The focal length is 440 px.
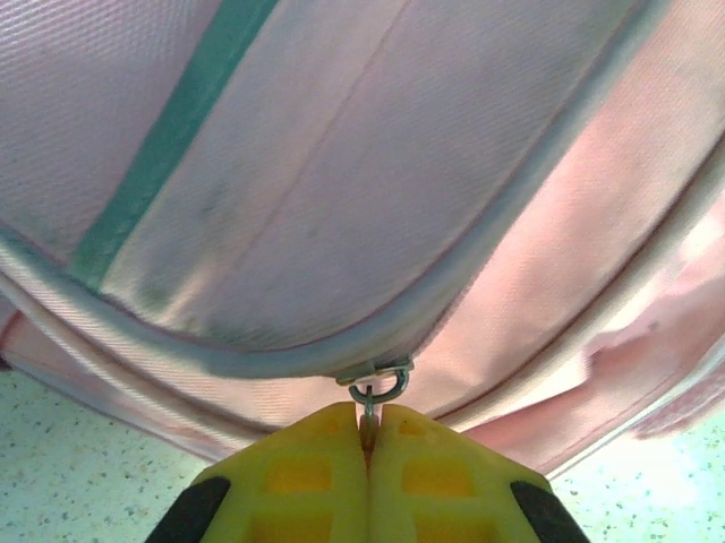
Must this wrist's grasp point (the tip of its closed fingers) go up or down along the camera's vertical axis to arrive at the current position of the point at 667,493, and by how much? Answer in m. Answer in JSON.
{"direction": "down", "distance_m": 0.074}

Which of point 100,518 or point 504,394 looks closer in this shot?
point 504,394

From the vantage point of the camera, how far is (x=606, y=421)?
0.136 metres

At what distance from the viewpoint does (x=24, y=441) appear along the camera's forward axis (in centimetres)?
20.5

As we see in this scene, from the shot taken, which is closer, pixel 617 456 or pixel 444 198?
pixel 444 198

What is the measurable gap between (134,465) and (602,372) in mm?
204

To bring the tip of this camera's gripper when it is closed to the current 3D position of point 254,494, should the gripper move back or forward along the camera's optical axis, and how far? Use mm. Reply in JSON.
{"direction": "back", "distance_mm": 34}

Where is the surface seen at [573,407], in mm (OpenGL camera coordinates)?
(66, -43, -136)

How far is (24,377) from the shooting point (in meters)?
0.210

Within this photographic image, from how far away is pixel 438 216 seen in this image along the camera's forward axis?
85mm

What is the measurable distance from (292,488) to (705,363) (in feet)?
0.417

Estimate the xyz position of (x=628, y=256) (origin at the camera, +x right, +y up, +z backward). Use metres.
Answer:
(0.066, 0.004, -0.109)

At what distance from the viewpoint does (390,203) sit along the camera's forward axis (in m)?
0.085

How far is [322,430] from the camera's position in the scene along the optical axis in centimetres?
7.8

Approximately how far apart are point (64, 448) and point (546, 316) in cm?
22.2

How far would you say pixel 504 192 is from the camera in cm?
8.5

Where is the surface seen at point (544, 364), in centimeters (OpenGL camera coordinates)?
(4.8, -2.5, -11.5)

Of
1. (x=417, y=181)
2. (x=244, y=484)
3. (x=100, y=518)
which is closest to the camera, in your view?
(x=244, y=484)

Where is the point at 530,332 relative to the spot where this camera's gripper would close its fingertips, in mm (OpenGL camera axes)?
(41, 19, -19)

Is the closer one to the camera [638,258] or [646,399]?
[638,258]

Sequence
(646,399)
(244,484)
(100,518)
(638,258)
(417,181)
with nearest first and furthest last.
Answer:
(244,484) → (417,181) → (638,258) → (646,399) → (100,518)

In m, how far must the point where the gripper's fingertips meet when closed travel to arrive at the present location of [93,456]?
0.179

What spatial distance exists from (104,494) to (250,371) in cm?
17.6

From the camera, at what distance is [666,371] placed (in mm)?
133

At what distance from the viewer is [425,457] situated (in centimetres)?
7.0

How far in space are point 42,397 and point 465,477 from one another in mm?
222
